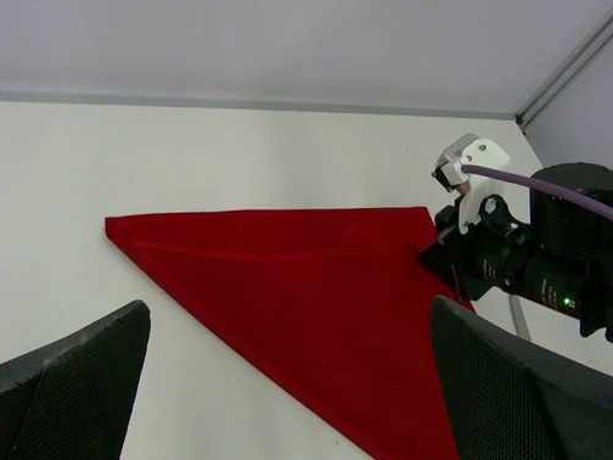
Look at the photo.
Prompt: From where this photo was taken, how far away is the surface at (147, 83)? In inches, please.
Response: 26.8 inches from the camera.

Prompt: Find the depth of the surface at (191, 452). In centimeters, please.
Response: It's roughly 45.4 centimeters from the lens.

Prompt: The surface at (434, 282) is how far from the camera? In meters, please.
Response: Approximately 0.663 meters.

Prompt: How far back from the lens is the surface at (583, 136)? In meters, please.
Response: 0.901 meters, roughly.

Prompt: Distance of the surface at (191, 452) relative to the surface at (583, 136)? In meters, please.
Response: I get 0.862 meters.

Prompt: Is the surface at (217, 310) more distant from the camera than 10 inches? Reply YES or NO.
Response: YES

